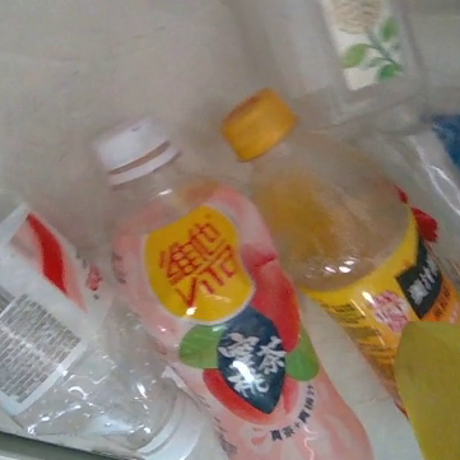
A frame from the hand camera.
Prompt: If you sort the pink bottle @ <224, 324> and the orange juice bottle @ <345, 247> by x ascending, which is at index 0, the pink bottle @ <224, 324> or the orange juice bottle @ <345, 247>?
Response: the pink bottle

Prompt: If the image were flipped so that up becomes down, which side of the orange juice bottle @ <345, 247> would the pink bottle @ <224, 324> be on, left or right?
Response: left

